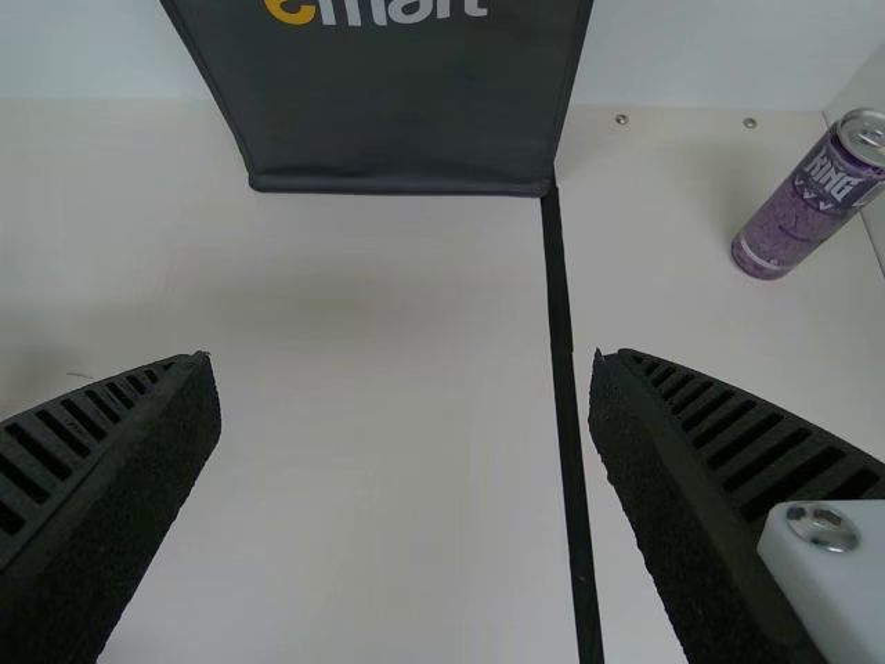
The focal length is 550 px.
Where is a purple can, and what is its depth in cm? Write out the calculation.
Position in the image: (809, 201)
Endpoints: (792, 173), (846, 220)
Span in the image = √((846 - 792)² + (220 - 173)²) = 72 px
Real span ≈ 5.3 cm
Distance from the camera = focal length × real span / span in the image = 550 × 5.3 / 72 = 40.5 cm
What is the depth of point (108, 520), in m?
0.075
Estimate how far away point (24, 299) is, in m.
0.482
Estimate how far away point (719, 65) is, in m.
0.554
